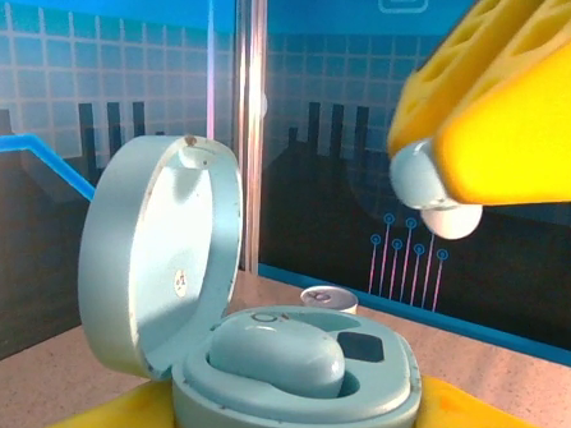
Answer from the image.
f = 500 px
If the gripper ignored the item closer to the image's top edge, which of the lid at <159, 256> or the earbud at <290, 354> would it pick? the earbud
Starting at the earbud at <290, 354> in the picture, which direction, left or right, leads horizontally to the lid? left
Would pulling the lid to the right bring it closer to the centre of the photo? yes
